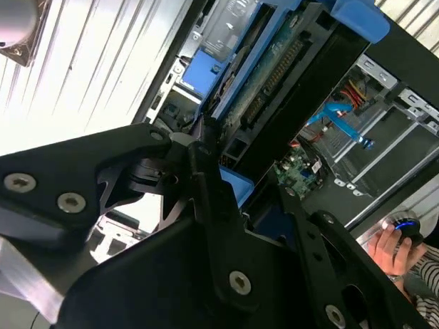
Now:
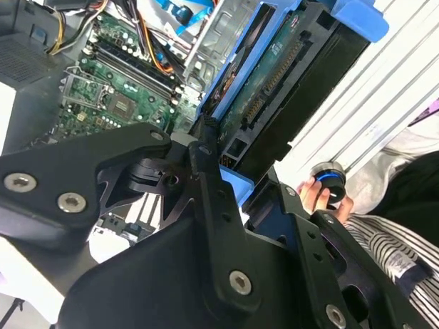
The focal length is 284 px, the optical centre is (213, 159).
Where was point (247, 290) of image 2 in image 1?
on the gripper
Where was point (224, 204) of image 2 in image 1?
on the gripper
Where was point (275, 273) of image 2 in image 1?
on the gripper
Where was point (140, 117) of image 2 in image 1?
hidden
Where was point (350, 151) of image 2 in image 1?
[425, 202]
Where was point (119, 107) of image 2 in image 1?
hidden
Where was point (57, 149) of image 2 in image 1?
on the gripper
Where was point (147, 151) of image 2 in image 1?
on the gripper
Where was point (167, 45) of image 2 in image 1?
hidden
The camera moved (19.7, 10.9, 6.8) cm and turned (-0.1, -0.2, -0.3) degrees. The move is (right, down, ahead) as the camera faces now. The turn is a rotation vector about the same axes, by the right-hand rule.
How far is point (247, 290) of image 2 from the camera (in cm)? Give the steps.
In image 1: it moves with the camera, so can't triangulate
Depth by eye ≈ 6.3 cm
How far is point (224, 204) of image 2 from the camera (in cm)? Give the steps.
In image 1: it moves with the camera, so can't triangulate
Depth by eye ≈ 8.6 cm
